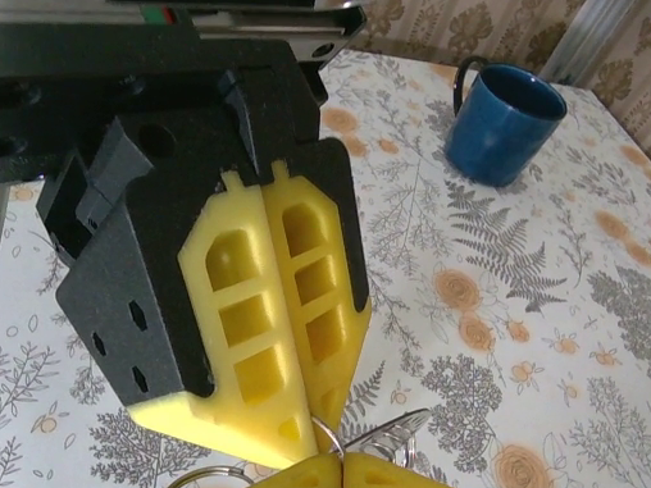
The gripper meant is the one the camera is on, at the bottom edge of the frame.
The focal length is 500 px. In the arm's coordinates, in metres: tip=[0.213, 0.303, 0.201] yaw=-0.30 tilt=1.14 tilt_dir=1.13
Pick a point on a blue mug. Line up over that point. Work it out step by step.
Blue mug: pixel (504, 122)
Where the gripper would land: below the picture
Offset right in the picture ≈ 0.193 m
Offset up in the picture ≈ 0.359 m
Picture right, in the arm's axes = (cos(yaw), sin(yaw)) = (cos(-0.30), sin(-0.30)) = (0.955, -0.296)
Picture up, in the arm's axes = (-sin(yaw), cos(yaw)) = (0.296, 0.955)
Move = offset right × picture right + offset up × picture up = 0.193 × (0.955, -0.296) + 0.359 × (0.296, 0.955) = (0.291, 0.286) m
Goal = tip + move = (0.213, 0.303) + (0.291, 0.286) = (0.504, 0.589) m
Length of the move = √(0.291² + 0.286²) = 0.408 m
Lined up already (within 0.02 m)? 0.408 ≥ 0.02, so no
